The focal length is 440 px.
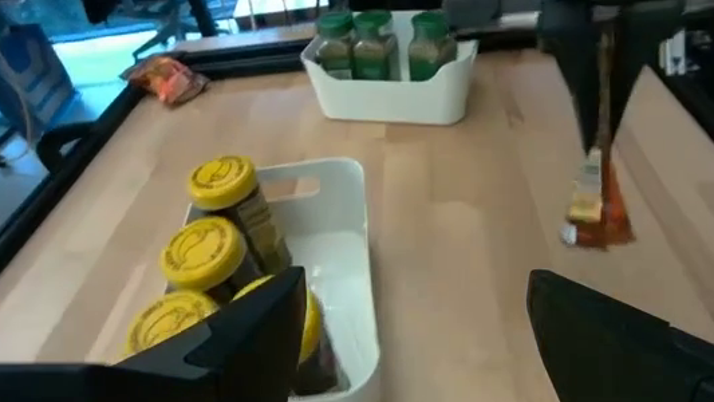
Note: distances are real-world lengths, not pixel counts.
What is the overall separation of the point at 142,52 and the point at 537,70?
312.5 cm

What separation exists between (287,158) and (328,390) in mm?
313

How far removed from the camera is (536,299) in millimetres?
98

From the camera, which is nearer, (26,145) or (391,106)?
(391,106)

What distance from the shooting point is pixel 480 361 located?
0.298 m

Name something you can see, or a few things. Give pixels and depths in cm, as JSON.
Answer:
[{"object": "yellow-lidded jars", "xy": [209, 252], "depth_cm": 25.3}, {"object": "green-lidded jars", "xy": [373, 42], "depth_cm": 48.7}, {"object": "packet", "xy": [596, 212], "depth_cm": 24.0}]

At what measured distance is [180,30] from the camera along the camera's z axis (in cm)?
294.1

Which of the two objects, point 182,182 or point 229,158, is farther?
point 182,182

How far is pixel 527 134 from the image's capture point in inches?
18.56

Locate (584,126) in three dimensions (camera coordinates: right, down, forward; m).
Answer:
(0.133, -0.043, 0.250)

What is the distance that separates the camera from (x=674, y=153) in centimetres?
41.8

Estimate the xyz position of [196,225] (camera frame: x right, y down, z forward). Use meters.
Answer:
(-0.100, 0.016, 0.271)

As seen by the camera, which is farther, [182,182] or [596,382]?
[182,182]

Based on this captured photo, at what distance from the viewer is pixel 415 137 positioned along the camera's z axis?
1.631 feet

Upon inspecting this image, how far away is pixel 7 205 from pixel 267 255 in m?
2.327

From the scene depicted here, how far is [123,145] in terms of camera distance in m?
0.587

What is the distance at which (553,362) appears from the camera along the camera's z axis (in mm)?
90

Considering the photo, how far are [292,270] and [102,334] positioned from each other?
13.40 inches
